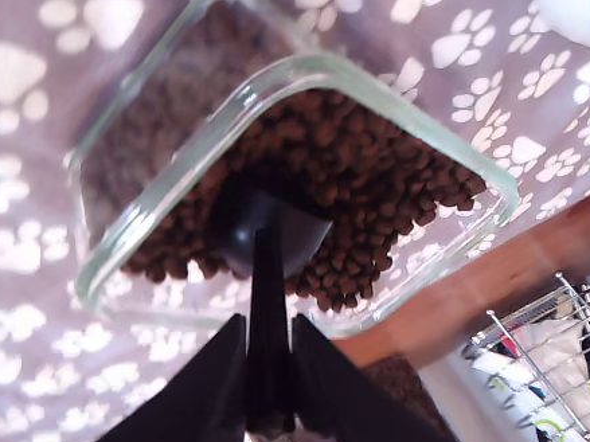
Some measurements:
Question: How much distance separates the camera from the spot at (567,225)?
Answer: I'd estimate 556 mm.

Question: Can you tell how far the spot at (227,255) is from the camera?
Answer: The depth is 231 mm.

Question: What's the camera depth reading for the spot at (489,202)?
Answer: That's 294 mm.

